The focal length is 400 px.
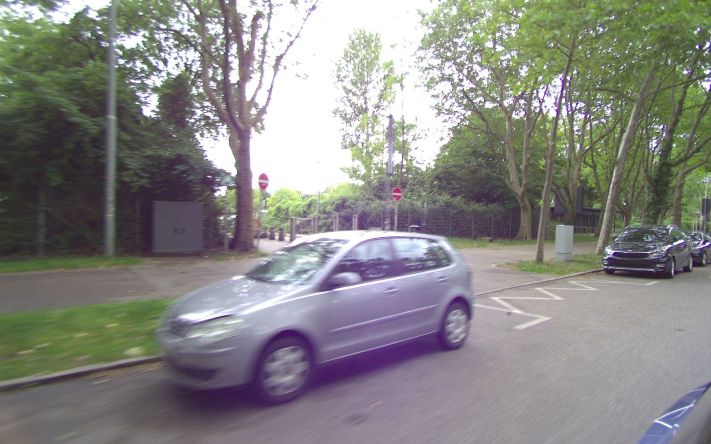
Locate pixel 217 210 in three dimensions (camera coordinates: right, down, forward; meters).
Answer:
(-5.15, -0.42, 14.77)

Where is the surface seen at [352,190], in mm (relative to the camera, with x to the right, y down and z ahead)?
(-186, -2267, 29597)

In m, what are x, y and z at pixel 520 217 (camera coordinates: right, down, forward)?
(12.70, -0.33, 31.12)

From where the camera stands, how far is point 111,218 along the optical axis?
40.9ft

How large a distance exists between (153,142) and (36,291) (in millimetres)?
8300

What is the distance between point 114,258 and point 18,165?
372cm

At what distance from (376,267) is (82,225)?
11085mm

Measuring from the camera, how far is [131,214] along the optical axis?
12678mm

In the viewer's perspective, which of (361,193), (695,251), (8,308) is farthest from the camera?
(361,193)

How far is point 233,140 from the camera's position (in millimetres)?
14962

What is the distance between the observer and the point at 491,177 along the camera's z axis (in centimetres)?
3233

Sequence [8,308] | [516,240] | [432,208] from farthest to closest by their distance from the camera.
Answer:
1. [516,240]
2. [432,208]
3. [8,308]

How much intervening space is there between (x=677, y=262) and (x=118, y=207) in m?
17.9

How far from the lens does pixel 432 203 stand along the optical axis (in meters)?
24.7

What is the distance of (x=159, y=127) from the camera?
51.4 feet

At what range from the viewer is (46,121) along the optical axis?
11.3 meters

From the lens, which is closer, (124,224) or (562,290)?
(562,290)

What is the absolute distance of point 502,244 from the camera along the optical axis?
23.0m

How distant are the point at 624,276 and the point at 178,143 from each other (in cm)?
1479

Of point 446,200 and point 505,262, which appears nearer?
point 505,262

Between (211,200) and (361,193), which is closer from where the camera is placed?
(211,200)

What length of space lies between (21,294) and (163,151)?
671cm

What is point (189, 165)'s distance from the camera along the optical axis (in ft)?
42.4
